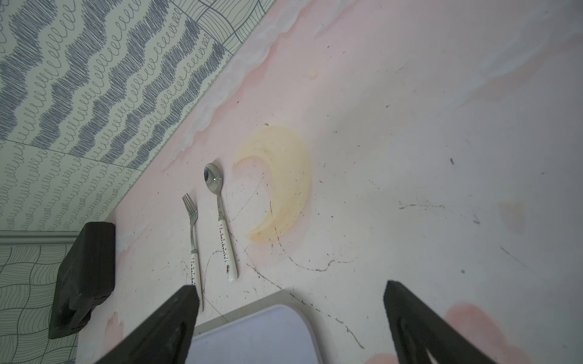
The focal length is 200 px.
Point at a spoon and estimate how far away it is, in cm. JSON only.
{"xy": [213, 178], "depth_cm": 33.0}
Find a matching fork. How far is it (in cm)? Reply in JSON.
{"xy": [191, 207], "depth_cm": 37.3}
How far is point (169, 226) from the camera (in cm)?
40.9
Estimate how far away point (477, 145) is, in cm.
15.6
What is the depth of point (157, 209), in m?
0.459
